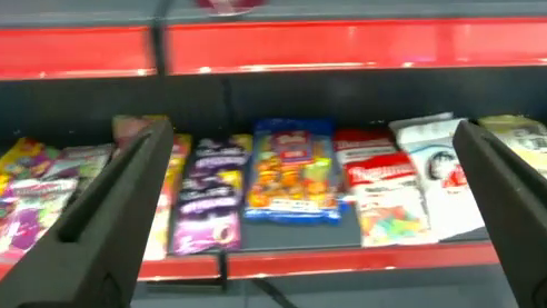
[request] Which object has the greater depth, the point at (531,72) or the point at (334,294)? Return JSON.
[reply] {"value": "point at (334,294)"}
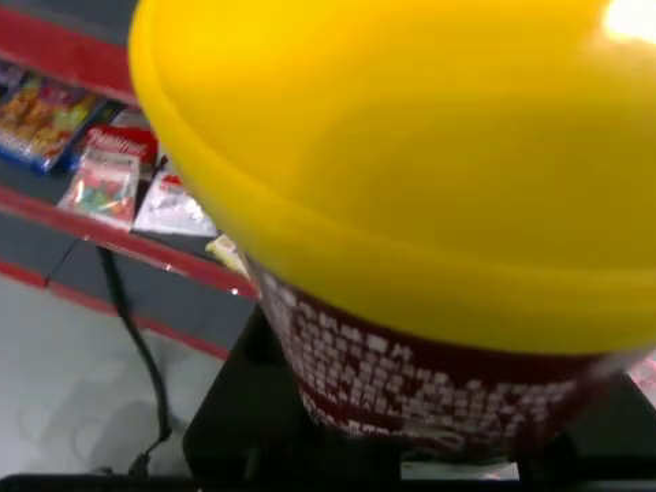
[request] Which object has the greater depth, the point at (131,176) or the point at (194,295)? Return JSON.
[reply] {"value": "point at (194,295)"}
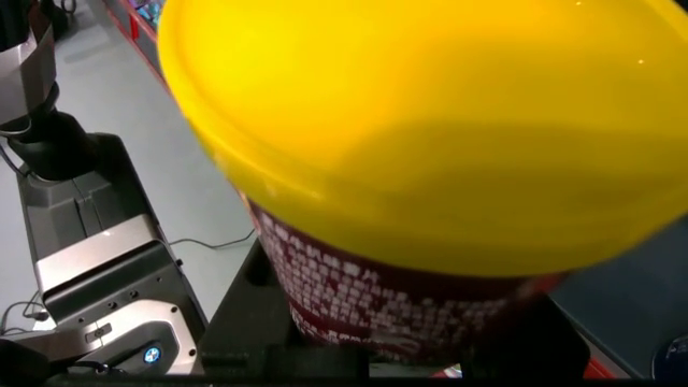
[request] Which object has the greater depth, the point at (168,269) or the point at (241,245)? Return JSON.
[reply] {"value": "point at (241,245)"}
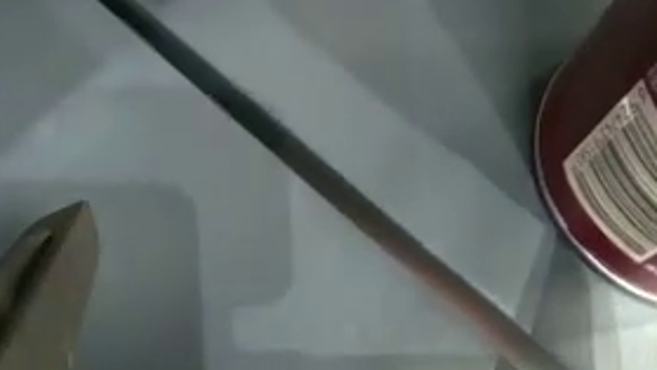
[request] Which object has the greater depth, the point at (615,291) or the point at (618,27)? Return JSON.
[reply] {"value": "point at (615,291)"}
